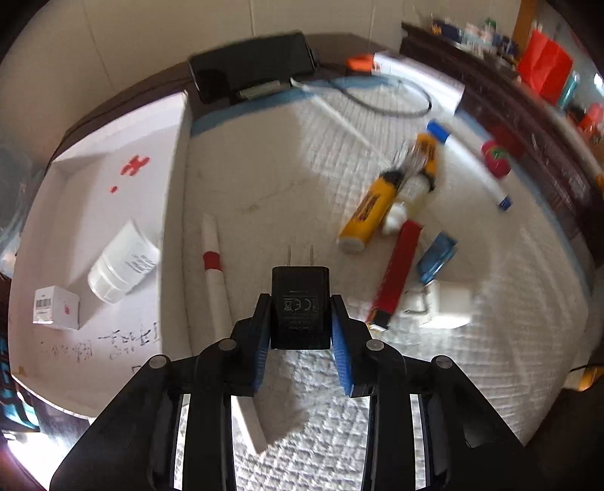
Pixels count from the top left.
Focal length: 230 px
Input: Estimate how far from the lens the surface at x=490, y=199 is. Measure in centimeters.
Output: approx. 18.1 cm
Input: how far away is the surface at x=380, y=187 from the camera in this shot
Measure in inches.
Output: approx. 6.3 in
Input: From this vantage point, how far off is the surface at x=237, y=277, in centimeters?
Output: approx. 15.1 cm
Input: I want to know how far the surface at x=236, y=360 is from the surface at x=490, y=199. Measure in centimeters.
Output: approx. 26.6 cm
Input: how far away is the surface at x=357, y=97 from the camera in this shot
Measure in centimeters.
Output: approx. 25.2 cm
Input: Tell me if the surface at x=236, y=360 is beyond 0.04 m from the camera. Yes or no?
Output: yes
